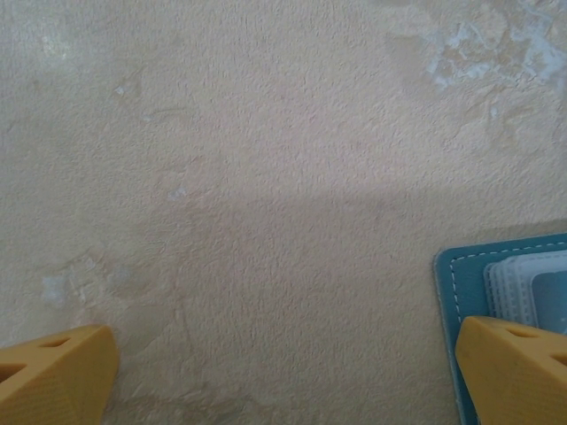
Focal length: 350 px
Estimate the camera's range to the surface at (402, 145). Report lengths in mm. 101 mm
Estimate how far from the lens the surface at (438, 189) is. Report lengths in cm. 10.0 cm
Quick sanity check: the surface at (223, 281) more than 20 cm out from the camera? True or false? false
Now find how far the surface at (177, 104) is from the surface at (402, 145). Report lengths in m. 0.068 m
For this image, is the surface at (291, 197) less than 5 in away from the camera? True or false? true
